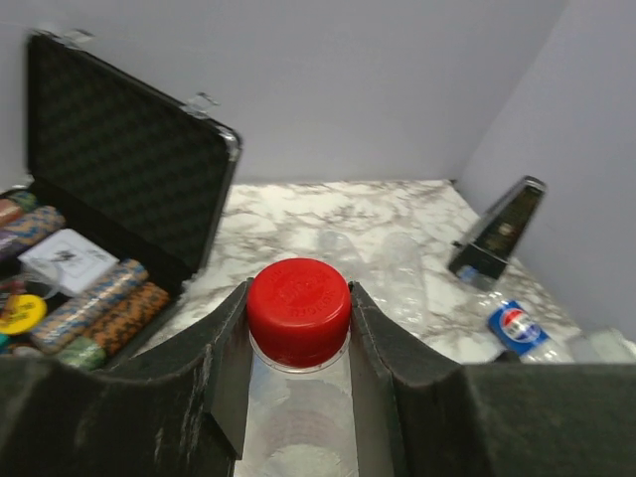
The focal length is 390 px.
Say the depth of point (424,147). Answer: 872 mm
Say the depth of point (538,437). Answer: 30 mm
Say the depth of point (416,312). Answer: 566 mm
